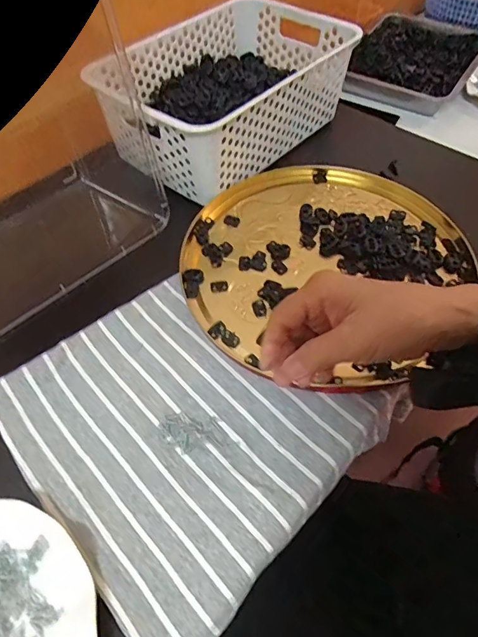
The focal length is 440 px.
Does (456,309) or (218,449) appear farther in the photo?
(218,449)

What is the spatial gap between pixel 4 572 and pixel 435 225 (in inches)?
20.14

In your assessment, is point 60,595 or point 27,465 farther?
point 27,465

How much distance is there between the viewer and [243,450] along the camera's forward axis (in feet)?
1.150

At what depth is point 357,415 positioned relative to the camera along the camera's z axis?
36.7 cm

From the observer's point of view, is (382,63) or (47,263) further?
(382,63)

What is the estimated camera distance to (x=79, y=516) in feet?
1.039

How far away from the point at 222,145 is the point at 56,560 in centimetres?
39.9

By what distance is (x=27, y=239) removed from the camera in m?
0.561

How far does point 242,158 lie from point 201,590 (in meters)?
0.430

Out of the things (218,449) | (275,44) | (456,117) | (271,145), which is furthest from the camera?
(456,117)

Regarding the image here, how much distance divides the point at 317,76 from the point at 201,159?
7.77 inches

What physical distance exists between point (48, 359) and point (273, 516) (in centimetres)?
24.1

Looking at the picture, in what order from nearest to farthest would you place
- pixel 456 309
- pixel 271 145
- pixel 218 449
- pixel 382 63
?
pixel 456 309
pixel 218 449
pixel 271 145
pixel 382 63

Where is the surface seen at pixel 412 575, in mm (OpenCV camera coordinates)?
(174, 257, 440)

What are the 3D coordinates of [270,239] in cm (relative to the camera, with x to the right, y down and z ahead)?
(3.5, -8.8, 48.4)

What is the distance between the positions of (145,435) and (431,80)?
834 mm

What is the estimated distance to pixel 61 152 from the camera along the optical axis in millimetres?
540

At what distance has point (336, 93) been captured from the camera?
60.0cm

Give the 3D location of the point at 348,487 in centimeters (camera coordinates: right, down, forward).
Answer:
(12.3, 19.1, 49.4)

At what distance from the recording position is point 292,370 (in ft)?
1.046

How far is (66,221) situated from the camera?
57.1 cm

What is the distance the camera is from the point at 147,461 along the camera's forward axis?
0.344 m
